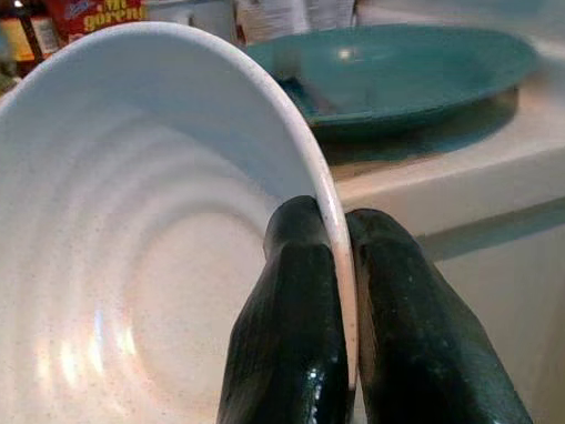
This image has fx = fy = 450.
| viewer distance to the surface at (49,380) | 164 millimetres |
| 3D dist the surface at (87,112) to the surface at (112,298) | 68 millimetres |
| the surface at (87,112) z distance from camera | 151 millimetres |
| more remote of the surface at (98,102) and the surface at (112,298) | The surface at (112,298) |
